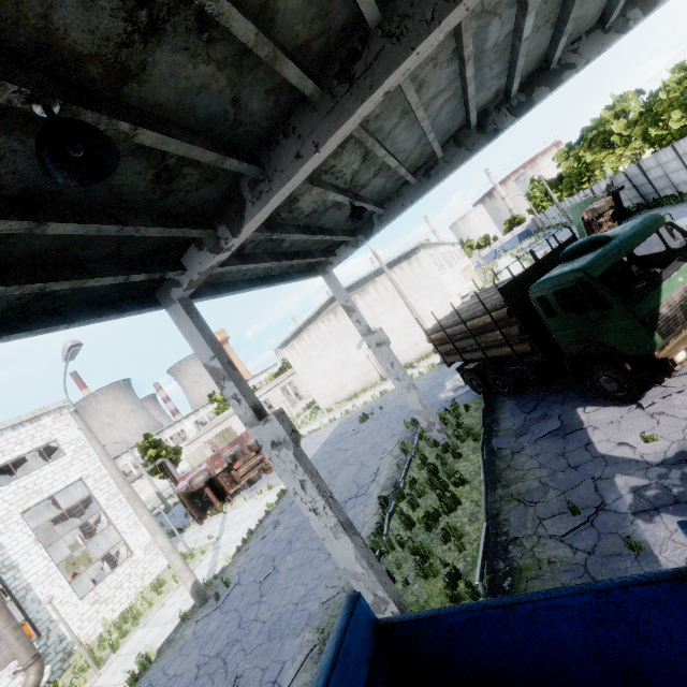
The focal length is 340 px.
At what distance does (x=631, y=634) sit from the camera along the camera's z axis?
89.0 inches

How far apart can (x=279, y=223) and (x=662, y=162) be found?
32.2m

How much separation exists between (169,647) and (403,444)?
10.5 m

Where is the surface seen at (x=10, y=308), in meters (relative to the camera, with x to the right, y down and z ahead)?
(-4.32, -0.45, 4.45)

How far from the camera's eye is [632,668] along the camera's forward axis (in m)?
2.32

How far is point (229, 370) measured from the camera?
6387 mm

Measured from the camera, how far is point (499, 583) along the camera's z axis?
627cm

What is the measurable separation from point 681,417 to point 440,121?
8624 mm

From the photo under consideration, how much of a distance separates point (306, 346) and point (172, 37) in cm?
3031

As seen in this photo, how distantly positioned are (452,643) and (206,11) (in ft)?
17.9

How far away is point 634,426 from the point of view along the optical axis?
25.3ft

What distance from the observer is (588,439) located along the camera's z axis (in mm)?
8234

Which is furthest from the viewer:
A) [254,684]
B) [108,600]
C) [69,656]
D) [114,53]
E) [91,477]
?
[91,477]

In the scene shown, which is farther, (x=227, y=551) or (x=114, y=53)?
(x=227, y=551)

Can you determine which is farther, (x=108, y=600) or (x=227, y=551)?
(x=108, y=600)

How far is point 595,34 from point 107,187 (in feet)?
37.7

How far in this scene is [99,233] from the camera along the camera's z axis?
396 cm

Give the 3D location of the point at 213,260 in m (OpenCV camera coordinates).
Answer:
(-2.19, -1.40, 5.77)

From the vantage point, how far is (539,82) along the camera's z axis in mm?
9023

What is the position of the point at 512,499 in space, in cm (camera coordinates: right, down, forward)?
(392, 362, 797)

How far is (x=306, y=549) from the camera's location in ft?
38.5

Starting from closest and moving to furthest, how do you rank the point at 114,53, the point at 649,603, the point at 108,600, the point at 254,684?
the point at 649,603 → the point at 114,53 → the point at 254,684 → the point at 108,600

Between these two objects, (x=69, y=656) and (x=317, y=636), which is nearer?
(x=317, y=636)
